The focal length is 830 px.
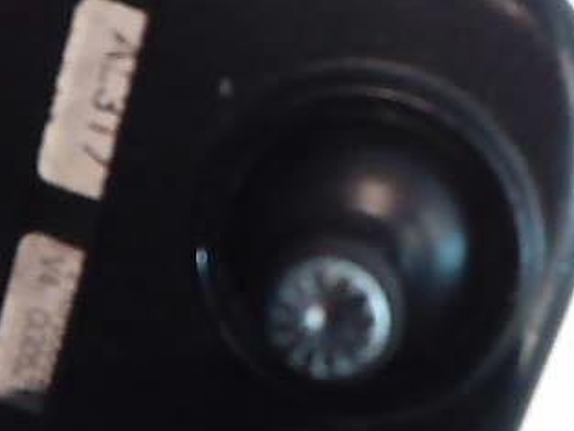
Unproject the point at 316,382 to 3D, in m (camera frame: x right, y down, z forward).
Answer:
(0.003, 0.015, 0.072)

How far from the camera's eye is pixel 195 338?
0.252ft

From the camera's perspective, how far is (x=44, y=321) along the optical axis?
0.094 metres

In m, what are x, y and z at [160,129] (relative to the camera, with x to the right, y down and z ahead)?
(-0.011, -0.007, 0.073)

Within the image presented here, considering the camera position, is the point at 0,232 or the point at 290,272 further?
the point at 0,232

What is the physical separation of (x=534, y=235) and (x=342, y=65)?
0.073 ft

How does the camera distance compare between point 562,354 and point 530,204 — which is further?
point 562,354

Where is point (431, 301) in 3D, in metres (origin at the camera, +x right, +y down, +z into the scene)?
(0.013, 0.008, 0.072)

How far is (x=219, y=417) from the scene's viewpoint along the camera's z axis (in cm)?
7.7

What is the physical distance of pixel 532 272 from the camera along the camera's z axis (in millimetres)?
72

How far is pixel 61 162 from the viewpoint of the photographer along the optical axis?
0.091m

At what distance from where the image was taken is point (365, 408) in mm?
73

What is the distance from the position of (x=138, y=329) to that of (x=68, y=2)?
0.117 ft

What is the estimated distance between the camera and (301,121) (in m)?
0.071

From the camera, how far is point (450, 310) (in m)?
0.073

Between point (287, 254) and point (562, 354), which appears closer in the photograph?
point (287, 254)

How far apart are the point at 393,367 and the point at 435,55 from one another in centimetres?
2.7

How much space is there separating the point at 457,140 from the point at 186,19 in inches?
0.99

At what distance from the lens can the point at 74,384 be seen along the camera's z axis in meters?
0.079

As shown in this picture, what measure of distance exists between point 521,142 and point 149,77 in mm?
32

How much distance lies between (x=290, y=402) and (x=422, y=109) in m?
0.029
